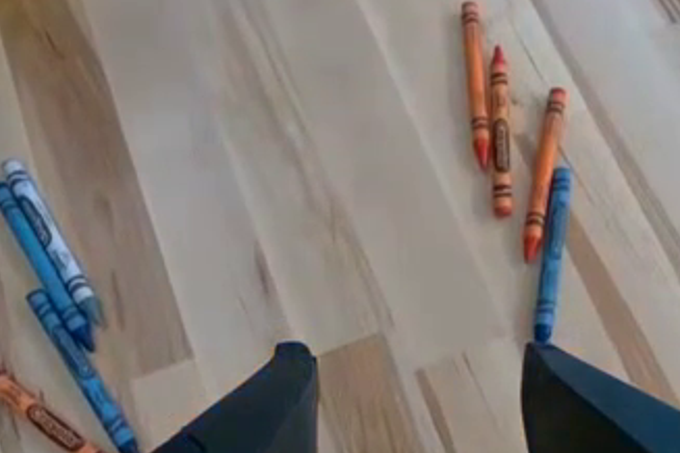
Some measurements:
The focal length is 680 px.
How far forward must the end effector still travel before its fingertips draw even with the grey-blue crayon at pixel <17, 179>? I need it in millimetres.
209 millimetres
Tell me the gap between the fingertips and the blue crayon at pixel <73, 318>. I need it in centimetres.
23.1 centimetres
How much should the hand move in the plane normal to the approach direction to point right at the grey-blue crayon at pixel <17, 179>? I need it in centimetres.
17.3 centimetres to the left; 2.1 centimetres down
